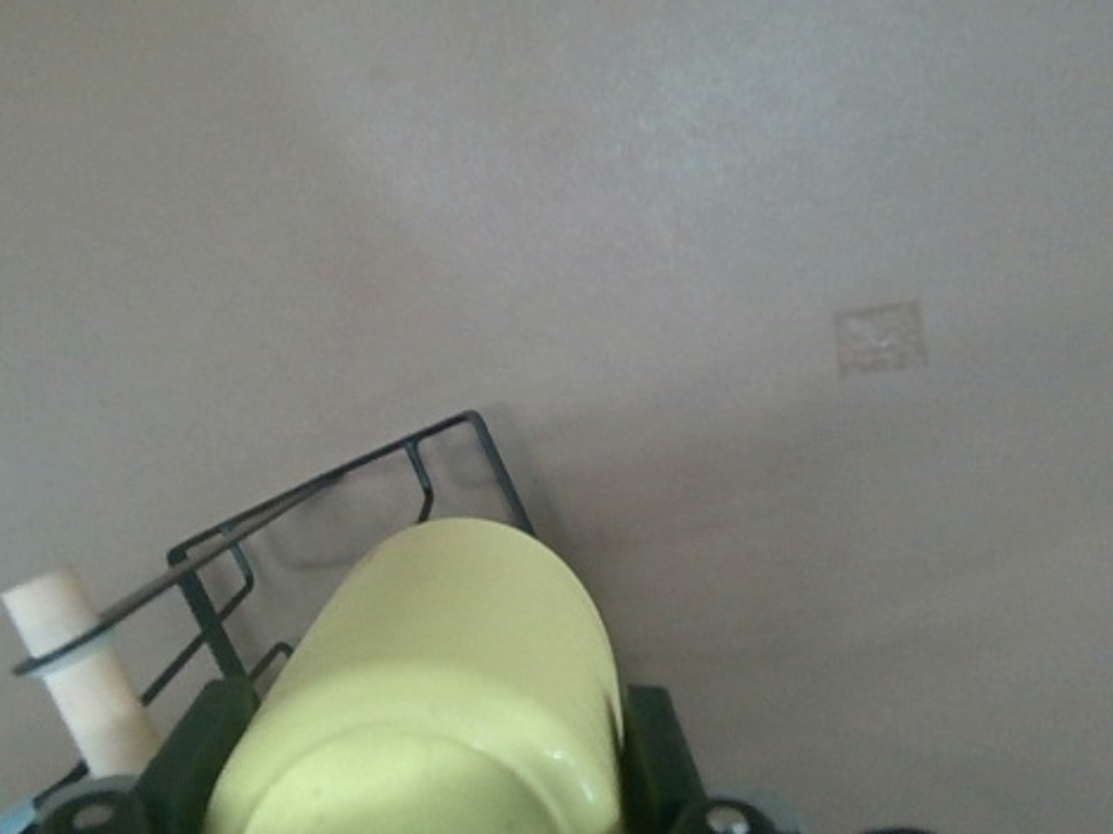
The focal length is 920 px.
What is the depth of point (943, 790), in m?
0.33
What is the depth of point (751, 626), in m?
0.33
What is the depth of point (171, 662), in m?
0.36
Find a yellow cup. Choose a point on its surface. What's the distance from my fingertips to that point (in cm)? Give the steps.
Where the fingertips would meet: pixel (443, 726), depth: about 16.4 cm
Yellow cup: pixel (415, 804), depth: about 12.3 cm
Ahead = object depth - fingertip depth = 12.3 - 16.4 = -4.1 cm
Right of the fingertips: about -0.1 cm
Down from the fingertips: about -0.4 cm
Straight-line distance = sqrt(ahead^2 + right^2 + down^2) = sqrt((-4.1)^2 + (-0.1)^2 + (-0.4)^2) = 4.1 cm
